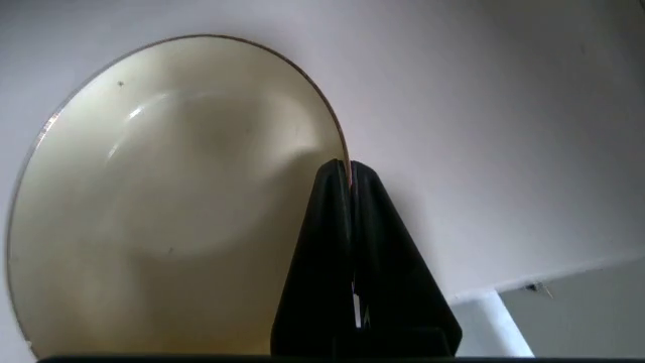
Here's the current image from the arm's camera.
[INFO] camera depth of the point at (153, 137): 18.5 cm
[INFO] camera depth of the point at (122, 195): 17.9 cm
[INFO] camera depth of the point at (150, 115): 18.8 cm
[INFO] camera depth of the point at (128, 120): 18.8 cm
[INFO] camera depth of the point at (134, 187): 17.9 cm
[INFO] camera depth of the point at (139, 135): 18.8 cm
